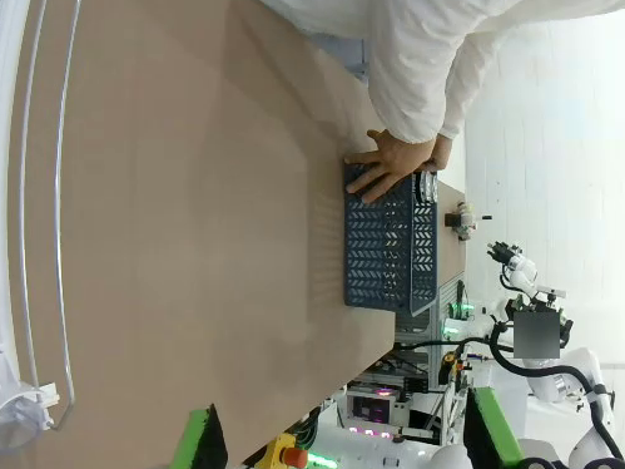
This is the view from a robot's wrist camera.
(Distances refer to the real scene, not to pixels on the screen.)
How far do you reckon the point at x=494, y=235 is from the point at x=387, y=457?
~3438 mm
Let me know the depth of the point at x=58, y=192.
~311 mm
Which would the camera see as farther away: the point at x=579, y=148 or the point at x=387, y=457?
the point at x=579, y=148
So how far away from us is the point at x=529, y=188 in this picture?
~3772 mm
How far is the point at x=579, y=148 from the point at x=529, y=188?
~611 mm
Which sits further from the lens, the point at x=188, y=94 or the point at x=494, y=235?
the point at x=494, y=235
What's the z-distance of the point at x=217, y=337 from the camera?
~488 mm
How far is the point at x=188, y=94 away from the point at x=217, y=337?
~262 mm
